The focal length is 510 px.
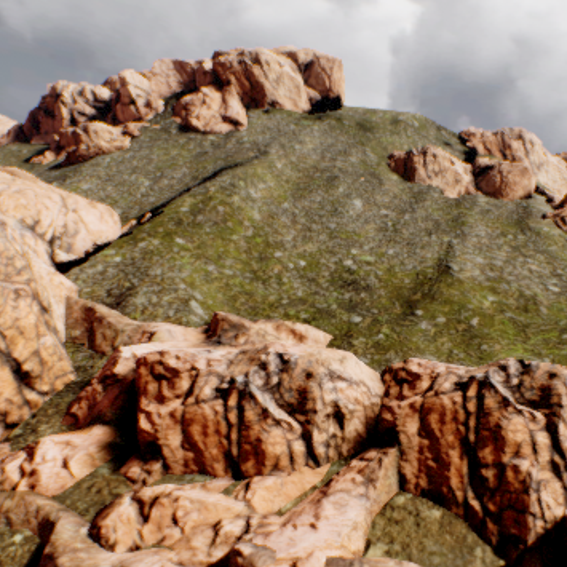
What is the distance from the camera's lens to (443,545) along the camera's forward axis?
991 inches

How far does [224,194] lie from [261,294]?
21.2 meters

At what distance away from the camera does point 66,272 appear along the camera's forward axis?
59.9 m

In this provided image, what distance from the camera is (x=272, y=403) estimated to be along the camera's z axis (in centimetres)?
3439

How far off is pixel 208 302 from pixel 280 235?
18580 millimetres

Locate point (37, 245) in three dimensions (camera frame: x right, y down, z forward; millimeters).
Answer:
(-23670, -3248, 56568)

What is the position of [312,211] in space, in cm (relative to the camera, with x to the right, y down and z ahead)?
(470, -1003, 7654)

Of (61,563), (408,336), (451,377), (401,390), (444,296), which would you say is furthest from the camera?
(444,296)

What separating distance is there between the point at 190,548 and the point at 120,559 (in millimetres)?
3536

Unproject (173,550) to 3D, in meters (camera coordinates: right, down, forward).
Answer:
(-5.95, 14.65, 27.58)

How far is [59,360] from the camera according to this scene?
44.3 m

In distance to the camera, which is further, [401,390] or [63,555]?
[401,390]

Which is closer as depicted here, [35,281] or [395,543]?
[395,543]

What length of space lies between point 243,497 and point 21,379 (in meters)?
20.2

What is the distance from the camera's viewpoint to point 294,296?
58830mm

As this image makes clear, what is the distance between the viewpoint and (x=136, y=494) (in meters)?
31.1

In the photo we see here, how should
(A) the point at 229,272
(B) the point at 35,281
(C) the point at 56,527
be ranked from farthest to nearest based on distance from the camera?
(A) the point at 229,272, (B) the point at 35,281, (C) the point at 56,527

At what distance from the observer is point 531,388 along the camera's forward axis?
3033 centimetres

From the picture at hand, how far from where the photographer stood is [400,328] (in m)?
49.7

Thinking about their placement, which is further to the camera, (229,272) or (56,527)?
(229,272)

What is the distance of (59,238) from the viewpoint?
59.9 metres

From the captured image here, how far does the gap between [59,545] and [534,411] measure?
1093 inches

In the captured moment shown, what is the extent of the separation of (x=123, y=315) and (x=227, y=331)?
1132 cm
